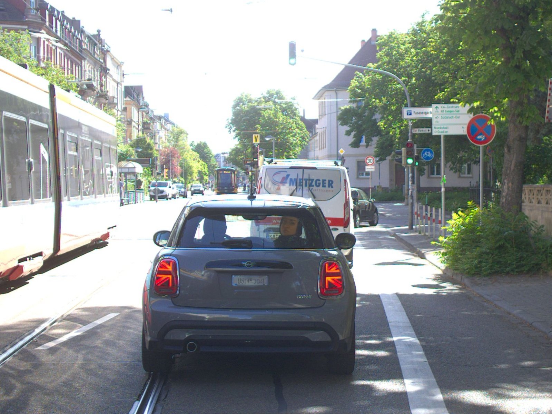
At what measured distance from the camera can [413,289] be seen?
60.0 ft

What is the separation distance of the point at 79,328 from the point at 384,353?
136 inches

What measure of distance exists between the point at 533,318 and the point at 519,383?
4755 mm

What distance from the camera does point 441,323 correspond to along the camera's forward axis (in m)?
13.8

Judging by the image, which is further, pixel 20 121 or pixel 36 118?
pixel 36 118

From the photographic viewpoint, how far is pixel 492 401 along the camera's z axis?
8733 millimetres

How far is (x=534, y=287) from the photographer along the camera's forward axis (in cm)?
1837

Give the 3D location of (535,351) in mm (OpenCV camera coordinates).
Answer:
(2521, 1397, 11471)

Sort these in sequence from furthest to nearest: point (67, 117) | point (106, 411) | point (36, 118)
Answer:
point (67, 117), point (36, 118), point (106, 411)

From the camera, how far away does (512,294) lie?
17.6 m

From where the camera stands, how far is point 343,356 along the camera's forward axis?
8.94m

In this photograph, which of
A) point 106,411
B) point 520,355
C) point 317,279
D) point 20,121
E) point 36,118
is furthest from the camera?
point 36,118

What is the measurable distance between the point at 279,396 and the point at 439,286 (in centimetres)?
1072

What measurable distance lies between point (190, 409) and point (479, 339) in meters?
4.99

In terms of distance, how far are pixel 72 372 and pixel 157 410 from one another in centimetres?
179

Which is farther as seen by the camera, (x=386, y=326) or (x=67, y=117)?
(x=67, y=117)

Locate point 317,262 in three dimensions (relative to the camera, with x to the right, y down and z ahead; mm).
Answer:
(319, 420, 8989)

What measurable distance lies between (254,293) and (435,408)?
167 centimetres

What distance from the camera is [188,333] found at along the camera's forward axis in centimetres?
887

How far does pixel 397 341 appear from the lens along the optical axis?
39.2 feet

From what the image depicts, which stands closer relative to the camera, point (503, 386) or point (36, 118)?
point (503, 386)

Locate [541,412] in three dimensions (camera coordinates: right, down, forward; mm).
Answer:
(1893, 1455, 8418)

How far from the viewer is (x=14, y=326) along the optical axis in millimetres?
12761
